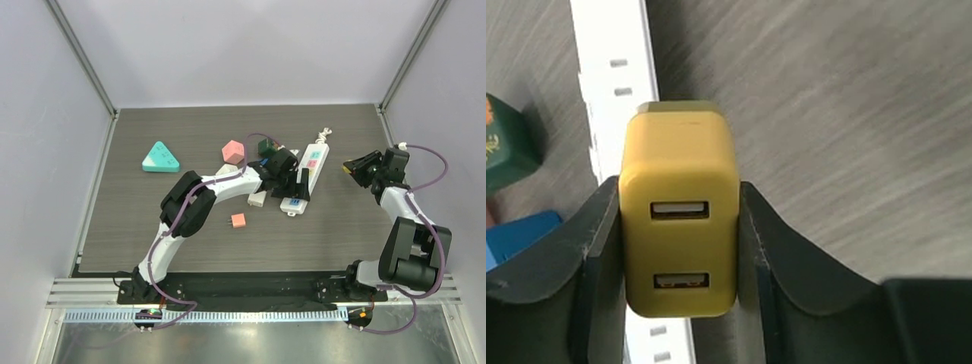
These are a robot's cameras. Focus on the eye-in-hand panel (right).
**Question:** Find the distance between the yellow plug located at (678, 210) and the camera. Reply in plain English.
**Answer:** The yellow plug located at (678, 210) is at a depth of 118 millimeters.

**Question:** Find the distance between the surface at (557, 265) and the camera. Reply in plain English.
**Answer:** The surface at (557, 265) is at a depth of 84 millimeters.

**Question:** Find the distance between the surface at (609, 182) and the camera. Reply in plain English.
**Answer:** The surface at (609, 182) is at a depth of 137 millimeters.

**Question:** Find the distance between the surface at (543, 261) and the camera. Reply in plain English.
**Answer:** The surface at (543, 261) is at a depth of 86 millimeters.

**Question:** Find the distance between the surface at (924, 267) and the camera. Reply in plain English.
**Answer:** The surface at (924, 267) is at a depth of 218 millimeters.

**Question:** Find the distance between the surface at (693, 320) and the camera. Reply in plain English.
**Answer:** The surface at (693, 320) is at a depth of 323 millimeters.

